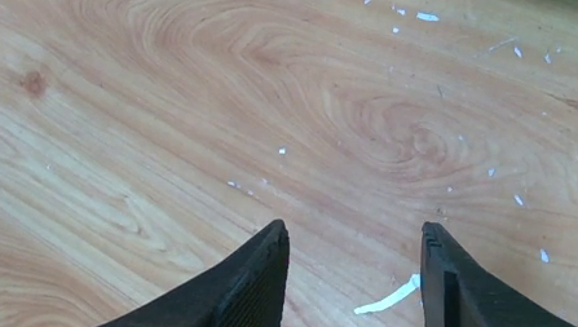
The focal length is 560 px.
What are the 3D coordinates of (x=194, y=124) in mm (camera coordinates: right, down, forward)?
(-40, -17, 252)

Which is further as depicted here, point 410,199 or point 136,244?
point 136,244

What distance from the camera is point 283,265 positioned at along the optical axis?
13.5 centimetres

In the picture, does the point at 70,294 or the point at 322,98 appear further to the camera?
the point at 70,294

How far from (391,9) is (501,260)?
107 millimetres

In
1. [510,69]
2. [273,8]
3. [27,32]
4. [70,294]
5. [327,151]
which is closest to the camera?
[510,69]

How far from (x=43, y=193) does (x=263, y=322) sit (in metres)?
0.207

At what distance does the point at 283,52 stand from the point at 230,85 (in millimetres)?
28

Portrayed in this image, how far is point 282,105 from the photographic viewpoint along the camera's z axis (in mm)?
235

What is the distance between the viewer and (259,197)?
0.233 m

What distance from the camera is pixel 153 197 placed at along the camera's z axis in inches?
10.07

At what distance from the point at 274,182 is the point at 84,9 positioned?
13.9 centimetres

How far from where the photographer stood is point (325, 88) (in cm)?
22.7

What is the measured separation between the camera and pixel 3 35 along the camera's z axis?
31.3 cm

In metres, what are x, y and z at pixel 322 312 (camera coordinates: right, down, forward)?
(0.014, 0.057, 0.213)

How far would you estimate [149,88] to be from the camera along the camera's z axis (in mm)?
266

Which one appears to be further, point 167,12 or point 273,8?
point 167,12

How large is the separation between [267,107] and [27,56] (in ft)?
0.461

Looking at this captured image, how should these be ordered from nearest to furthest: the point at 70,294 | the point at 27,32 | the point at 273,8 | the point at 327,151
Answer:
the point at 327,151
the point at 273,8
the point at 70,294
the point at 27,32

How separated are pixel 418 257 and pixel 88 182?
15.8 cm

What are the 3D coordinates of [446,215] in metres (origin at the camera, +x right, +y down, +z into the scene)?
(0.058, 0.019, 0.197)

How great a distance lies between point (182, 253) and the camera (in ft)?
0.802

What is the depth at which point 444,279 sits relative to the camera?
3.89 inches
